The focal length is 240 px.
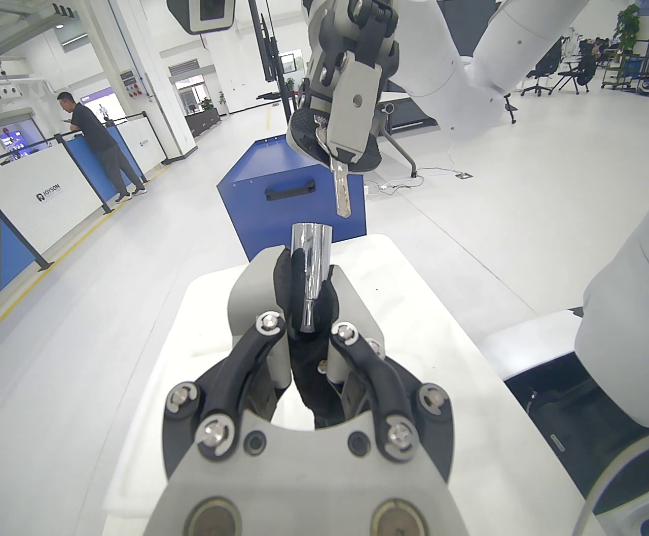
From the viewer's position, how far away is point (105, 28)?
3.50m

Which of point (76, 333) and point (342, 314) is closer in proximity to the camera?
point (342, 314)

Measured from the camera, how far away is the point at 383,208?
2106 millimetres

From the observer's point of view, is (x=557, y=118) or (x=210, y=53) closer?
(x=557, y=118)

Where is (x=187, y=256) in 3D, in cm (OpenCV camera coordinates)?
(-106.7, -13.8, 208.3)

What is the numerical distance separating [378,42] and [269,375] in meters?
0.17

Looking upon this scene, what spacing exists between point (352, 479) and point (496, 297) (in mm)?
1469

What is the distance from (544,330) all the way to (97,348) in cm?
213.9

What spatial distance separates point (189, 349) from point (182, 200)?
11.173ft

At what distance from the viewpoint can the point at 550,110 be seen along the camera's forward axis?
3.47 meters

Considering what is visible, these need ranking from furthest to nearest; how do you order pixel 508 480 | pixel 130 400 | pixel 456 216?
pixel 456 216, pixel 130 400, pixel 508 480

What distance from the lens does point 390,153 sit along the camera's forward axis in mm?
3148

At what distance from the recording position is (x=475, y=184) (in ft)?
6.95

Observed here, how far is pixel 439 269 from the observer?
1417 mm

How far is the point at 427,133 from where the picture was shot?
3.57 meters

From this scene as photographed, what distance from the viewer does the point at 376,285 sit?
21.96 inches

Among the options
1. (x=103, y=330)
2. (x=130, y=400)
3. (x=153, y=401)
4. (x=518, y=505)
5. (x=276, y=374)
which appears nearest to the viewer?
(x=276, y=374)

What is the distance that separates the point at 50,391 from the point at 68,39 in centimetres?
621.1

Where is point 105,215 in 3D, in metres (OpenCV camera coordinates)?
(-3.154, -0.876, 3.580)

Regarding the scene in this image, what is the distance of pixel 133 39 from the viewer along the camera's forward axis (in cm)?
368.7

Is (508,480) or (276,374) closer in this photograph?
(276,374)

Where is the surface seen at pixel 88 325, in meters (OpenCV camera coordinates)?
(-1.545, 0.369, 1.610)

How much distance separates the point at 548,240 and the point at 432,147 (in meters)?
2.15
